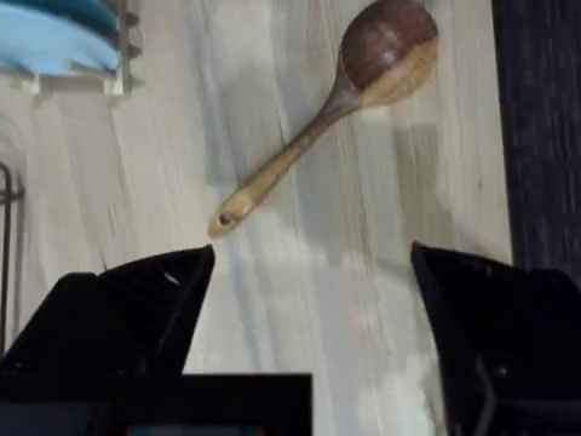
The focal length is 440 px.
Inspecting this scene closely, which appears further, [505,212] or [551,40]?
[551,40]

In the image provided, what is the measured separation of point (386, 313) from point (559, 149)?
45.46 inches

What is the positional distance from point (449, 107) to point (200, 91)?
0.650 ft

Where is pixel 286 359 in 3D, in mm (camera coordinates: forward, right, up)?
(391, -3, -124)

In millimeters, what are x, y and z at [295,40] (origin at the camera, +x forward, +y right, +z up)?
(343, 4, 138)

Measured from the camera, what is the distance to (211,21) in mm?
346

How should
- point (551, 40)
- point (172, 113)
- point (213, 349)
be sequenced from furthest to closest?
1. point (551, 40)
2. point (213, 349)
3. point (172, 113)

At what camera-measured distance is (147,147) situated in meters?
0.369

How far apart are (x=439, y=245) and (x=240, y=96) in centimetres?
20.3

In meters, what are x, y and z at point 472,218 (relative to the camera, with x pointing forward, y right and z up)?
(0.356, 0.148, 0.000)

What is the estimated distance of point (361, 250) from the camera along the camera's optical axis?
0.368m

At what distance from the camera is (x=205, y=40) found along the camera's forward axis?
34.9 centimetres

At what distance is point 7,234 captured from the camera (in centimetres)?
39.4

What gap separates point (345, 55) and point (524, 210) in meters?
1.162

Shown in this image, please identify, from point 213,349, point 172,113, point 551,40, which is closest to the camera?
point 172,113

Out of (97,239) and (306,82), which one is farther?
(97,239)

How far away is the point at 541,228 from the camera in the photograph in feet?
4.254

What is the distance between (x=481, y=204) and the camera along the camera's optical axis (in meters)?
0.354

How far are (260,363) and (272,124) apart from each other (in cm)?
20.8

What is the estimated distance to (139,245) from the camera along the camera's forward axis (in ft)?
1.262

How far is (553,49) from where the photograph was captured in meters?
1.209

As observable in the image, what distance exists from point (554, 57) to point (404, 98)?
1143mm

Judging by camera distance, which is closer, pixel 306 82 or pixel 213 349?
pixel 306 82
